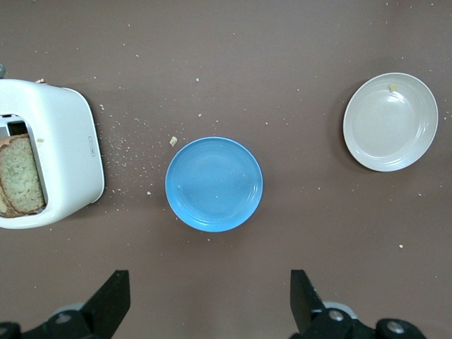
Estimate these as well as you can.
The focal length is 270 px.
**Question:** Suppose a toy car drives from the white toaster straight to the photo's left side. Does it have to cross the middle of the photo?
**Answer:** No

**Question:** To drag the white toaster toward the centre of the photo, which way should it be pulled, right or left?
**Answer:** Right

